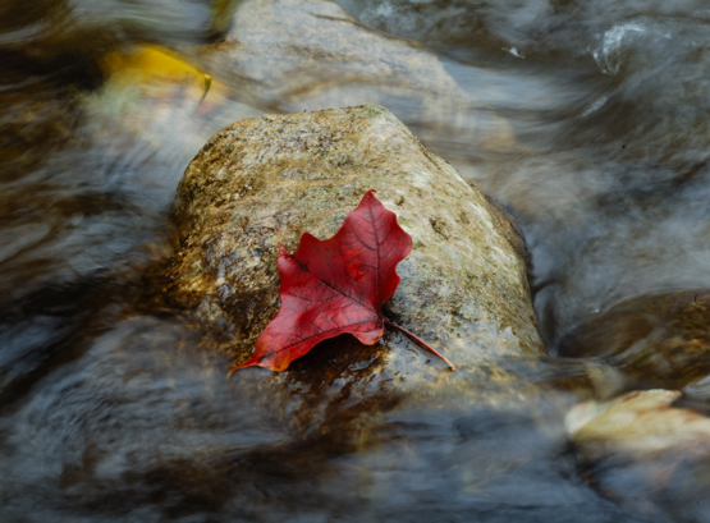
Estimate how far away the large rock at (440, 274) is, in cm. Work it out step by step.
Edges: (169, 269), (527, 269)
Real size: about 16.9 cm
Apparent size = 527 - 169 = 358 px
Focal length: about 1860 px
Depth = focal length * real size / apparent size = 1860 * 16.9 / 358 = 87.8 cm
